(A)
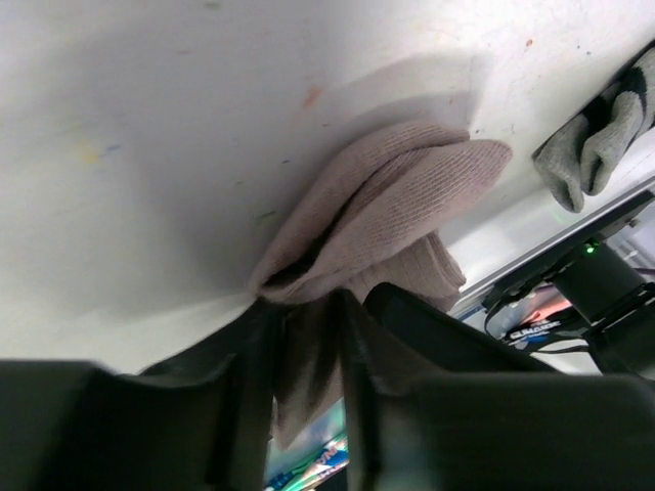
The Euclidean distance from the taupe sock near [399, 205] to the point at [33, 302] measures 9.5 cm.
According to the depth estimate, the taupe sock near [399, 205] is 10.9 cm from the camera.
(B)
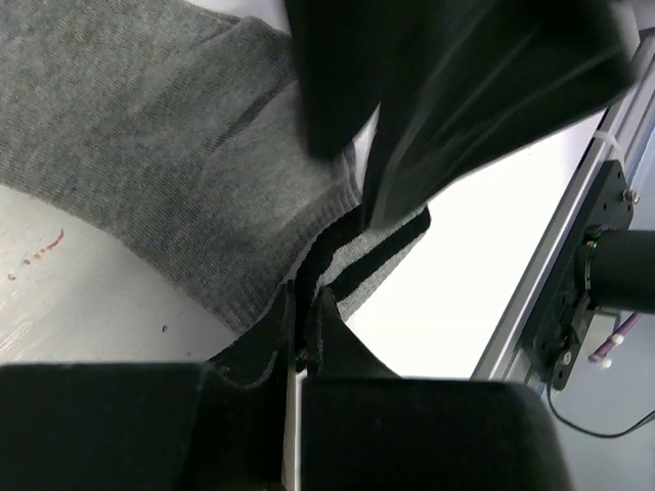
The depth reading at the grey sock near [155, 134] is 13.3 cm.
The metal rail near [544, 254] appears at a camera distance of 29.7 cm.
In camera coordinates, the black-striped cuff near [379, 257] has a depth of 15.9 cm.
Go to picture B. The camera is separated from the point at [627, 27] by 7.9 cm.
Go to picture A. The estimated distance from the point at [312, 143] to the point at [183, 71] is 3.9 cm.
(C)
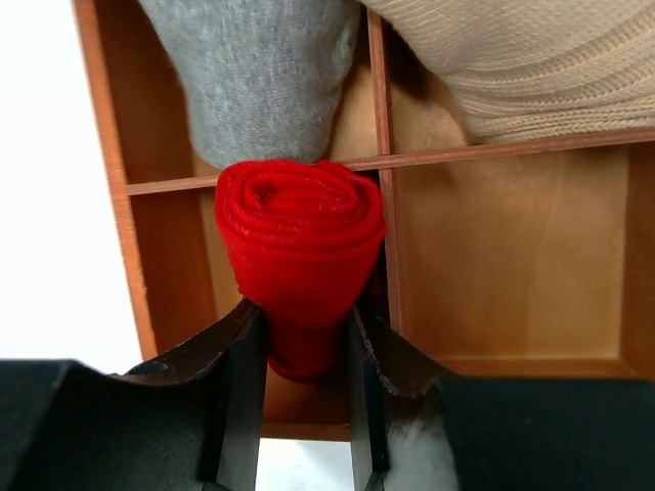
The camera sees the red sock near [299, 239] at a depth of 10.0 cm.
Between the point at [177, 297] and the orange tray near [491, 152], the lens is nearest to the orange tray near [491, 152].
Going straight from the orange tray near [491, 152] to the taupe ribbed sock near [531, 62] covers 2.3 cm.
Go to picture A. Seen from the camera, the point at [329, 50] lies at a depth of 8.4 cm.
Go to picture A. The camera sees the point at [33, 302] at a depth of 9.5 cm.
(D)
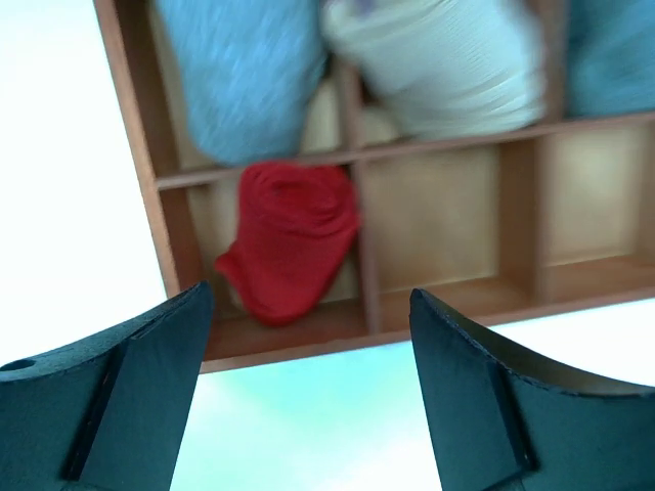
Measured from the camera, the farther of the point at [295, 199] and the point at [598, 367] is the point at [598, 367].
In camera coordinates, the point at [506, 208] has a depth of 21.5 cm.
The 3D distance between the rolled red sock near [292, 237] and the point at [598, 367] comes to 23.0 cm.
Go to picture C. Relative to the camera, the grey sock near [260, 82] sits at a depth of 10.9 cm.
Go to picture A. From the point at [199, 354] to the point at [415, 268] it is 9.4 cm.
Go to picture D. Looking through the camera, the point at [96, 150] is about 20.0 cm away.
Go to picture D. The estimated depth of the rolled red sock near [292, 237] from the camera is 18.2 cm.
